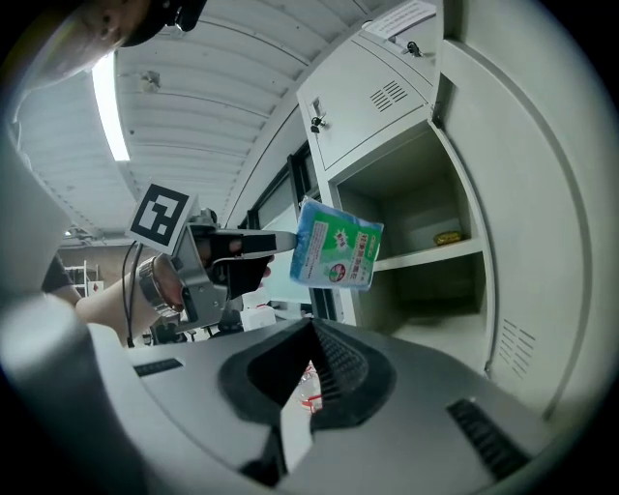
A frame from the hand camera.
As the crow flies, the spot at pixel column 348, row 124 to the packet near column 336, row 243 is 0.29 metres.
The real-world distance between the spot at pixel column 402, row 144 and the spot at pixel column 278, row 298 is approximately 2.39 metres.
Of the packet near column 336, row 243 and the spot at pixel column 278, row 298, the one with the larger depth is the spot at pixel column 278, row 298.
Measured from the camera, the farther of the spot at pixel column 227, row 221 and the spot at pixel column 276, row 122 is the spot at pixel column 227, row 221.
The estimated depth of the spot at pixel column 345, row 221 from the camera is 0.20 metres.
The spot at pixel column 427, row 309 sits 0.42 metres from the camera.
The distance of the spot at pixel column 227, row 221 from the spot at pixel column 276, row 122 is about 2.76 metres.
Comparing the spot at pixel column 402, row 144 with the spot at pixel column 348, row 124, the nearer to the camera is the spot at pixel column 402, row 144.
